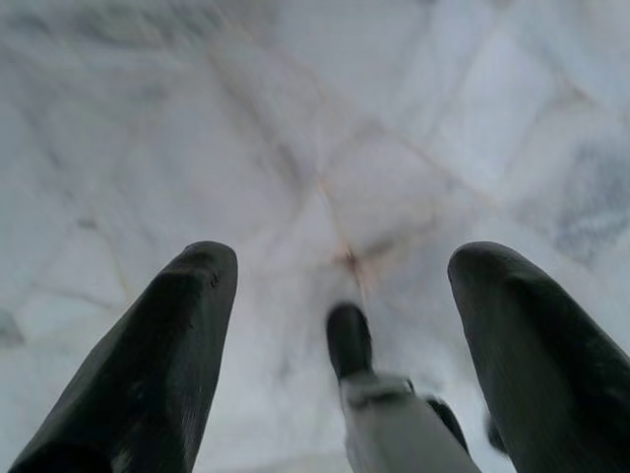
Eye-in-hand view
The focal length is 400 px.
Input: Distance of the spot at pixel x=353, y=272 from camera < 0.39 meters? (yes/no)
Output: No
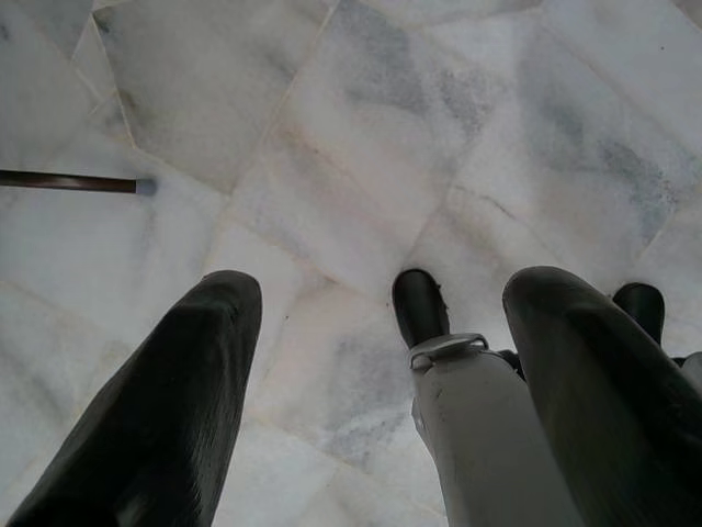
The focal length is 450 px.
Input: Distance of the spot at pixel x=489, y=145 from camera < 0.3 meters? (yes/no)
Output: No
